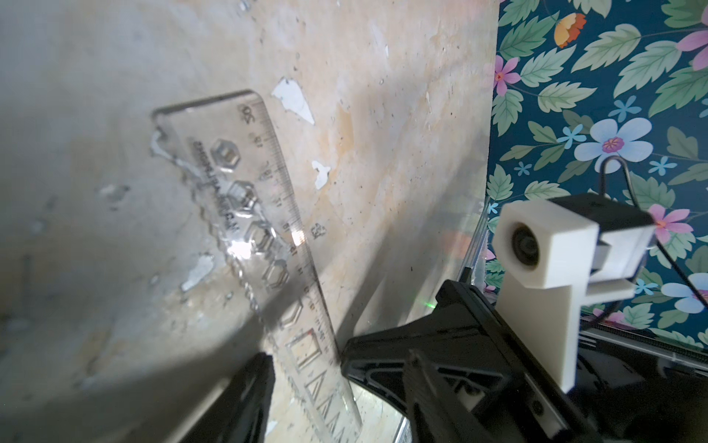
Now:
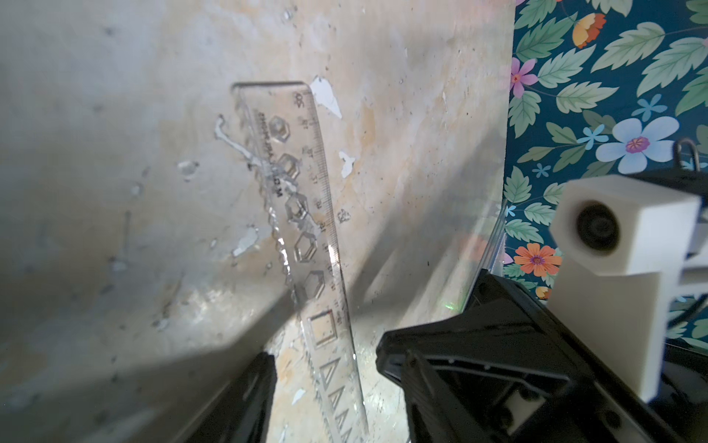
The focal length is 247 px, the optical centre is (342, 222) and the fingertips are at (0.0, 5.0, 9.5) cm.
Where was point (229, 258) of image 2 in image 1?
[177, 294]
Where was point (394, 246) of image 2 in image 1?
[376, 256]
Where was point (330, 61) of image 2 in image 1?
[300, 60]
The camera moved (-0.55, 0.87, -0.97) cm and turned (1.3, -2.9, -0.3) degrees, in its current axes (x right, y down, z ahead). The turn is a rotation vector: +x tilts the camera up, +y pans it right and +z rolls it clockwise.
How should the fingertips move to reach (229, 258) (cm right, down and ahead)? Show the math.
Same point in image 1: (177, 294)
Lens distortion: small
With the camera's turn undone = (177, 294) rotated by (-1.3, 2.9, 0.3) degrees = (193, 297)
Disparity in y = 297 - 258 = 39 px
Pixels from centre = 297 - 222 = 75 px
Depth = (focal length * move down - pixels from centre * move ahead) / disparity = (247 * 0.87 - 75 * (-0.97)) / 39 = (214.89 - (-72.75)) / 39 = 287.64 / 39 = 7.4 cm
Right of the camera = (x - centre x) * depth / focal length = (229 - 342) * 7.4 / 247 = -3.4 cm
Down from the camera = (y - centre y) * depth / focal length = (258 - 222) * 7.4 / 247 = 1.1 cm
From the fingertips = (right, down, depth) - fingertips = (-3.4, 1.1, 7.4) - (0.0, 5.0, 9.5) = (-3.4, -3.9, -2.1) cm
Between the fingers? no
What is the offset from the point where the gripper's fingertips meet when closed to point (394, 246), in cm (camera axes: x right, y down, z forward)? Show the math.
Same point in image 1: (376, 256)
Lens distortion: small
With the camera's turn undone = (376, 256) rotated by (-1.3, 2.9, 0.3) degrees = (389, 262)
Disparity in y = 262 - 246 = 16 px
Pixels from centre = 262 - 222 = 40 px
Depth = (focal length * move down - pixels from centre * move ahead) / disparity = (247 * 0.87 - 40 * (-0.97)) / 16 = (214.89 - (-38.8)) / 16 = 253.69 / 16 = 15.9 cm
Right of the camera = (x - centre x) * depth / focal length = (394 - 342) * 15.9 / 247 = 3.3 cm
Down from the camera = (y - centre y) * depth / focal length = (246 - 222) * 15.9 / 247 = 1.5 cm
From the fingertips = (right, down, depth) - fingertips = (3.3, 1.5, 15.9) - (0.0, 5.0, 9.5) = (3.3, -3.5, 6.4) cm
Between the fingers? no
